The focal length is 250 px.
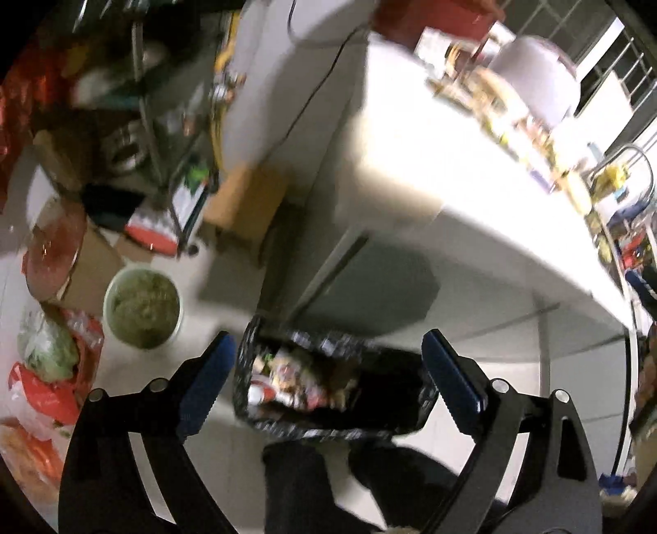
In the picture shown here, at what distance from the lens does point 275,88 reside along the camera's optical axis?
1.847 ft

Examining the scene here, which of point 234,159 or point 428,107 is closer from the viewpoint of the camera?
point 428,107

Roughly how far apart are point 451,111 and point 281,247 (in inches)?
31.90

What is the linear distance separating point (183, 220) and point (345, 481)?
1051 mm

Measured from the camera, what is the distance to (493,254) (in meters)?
0.17

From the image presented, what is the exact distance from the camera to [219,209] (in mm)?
697

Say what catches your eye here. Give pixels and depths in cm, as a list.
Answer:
- black bin [329, 390]: 70.1 cm
- white desk [431, 206]: 12.4 cm

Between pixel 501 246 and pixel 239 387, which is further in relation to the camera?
pixel 239 387

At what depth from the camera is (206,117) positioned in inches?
21.83

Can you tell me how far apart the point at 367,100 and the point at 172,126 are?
70.4cm

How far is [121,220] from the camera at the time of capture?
64.9cm

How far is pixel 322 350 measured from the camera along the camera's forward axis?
0.44m

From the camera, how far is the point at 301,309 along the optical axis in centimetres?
49.0

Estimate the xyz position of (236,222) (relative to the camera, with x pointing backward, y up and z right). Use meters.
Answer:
(-0.698, 0.130, -0.276)

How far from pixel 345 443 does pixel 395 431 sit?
0.36 meters

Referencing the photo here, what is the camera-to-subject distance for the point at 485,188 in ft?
0.50

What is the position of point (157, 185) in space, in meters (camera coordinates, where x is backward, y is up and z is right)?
(-0.502, 0.207, -0.435)

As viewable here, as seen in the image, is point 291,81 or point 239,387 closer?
point 239,387
